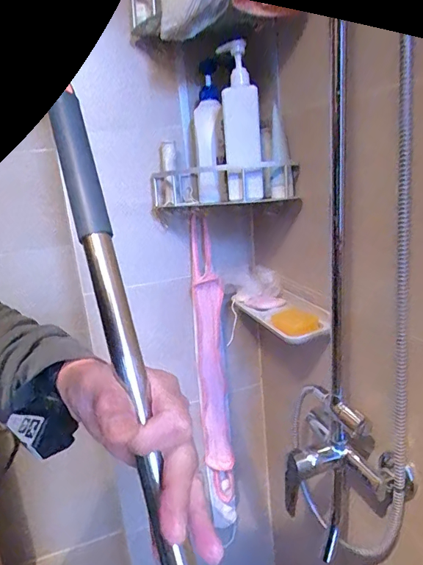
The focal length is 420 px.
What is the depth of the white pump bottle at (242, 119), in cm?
70.7
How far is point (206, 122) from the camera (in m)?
0.747
